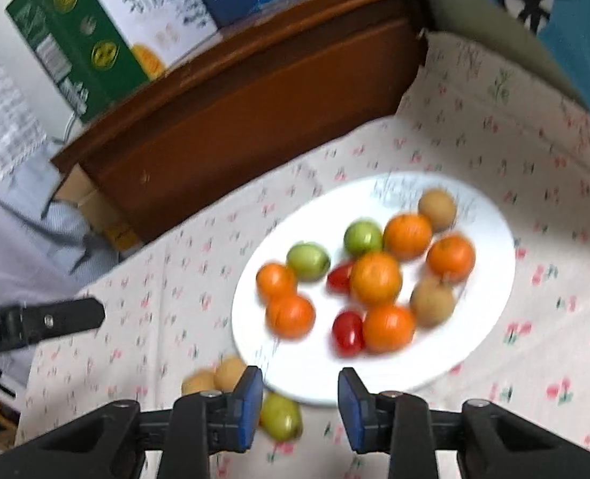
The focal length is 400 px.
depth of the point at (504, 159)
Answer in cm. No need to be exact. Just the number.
29
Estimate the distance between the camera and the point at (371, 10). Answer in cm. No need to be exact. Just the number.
37
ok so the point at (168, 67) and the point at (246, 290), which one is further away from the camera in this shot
point at (168, 67)
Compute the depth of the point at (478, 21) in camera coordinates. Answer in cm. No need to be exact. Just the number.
28
